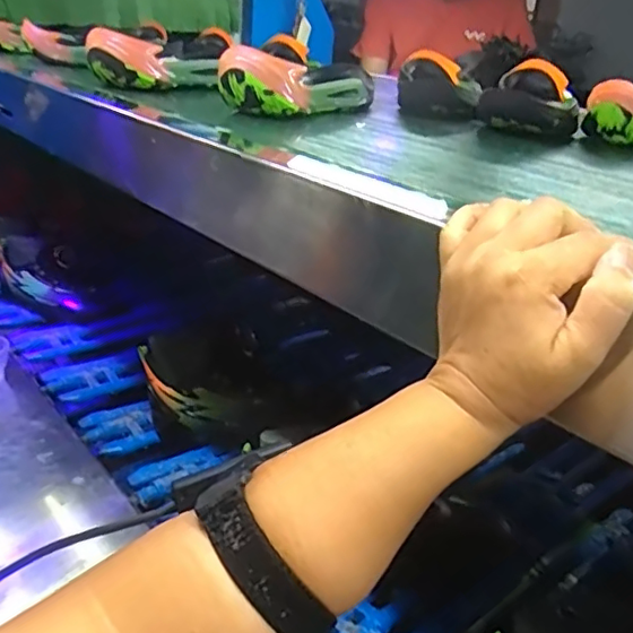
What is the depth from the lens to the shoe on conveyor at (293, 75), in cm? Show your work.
Opposite edges: (217, 77), (372, 77)
Physical size parallel to the image plane ≈ 17.1 cm
Size in the image = 372 - 217 = 155 px
Focal length ≈ 640 px
Distance = focal length × physical size / size in the image = 640 × 17.1 / 155 = 70.6 cm
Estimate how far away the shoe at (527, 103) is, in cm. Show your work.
Opposite edges: (475, 108), (580, 108)
Physical size parallel to the image plane ≈ 12.3 cm
Size in the image = 580 - 475 = 105 px
Distance = focal length × physical size / size in the image = 640 × 12.3 / 105 = 75.0 cm
